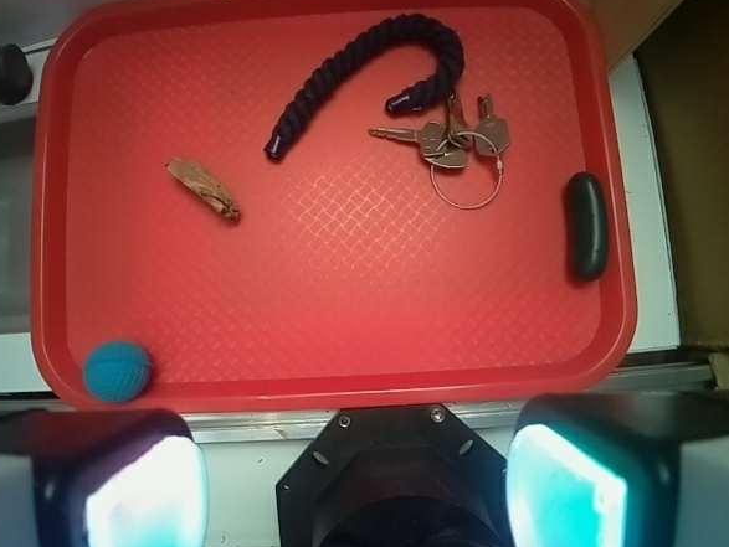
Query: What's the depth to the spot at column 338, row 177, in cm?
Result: 30.3
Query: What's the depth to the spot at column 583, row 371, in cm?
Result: 27.7
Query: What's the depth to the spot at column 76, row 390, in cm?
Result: 26.0
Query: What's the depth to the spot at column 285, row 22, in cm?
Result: 31.5
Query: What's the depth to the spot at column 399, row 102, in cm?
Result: 30.0
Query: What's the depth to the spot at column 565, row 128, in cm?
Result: 31.0
